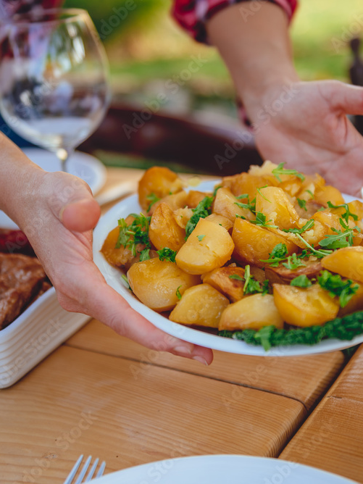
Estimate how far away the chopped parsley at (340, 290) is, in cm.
69.0
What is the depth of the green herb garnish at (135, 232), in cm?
77.3
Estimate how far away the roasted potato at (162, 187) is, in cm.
84.4
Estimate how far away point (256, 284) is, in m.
0.716
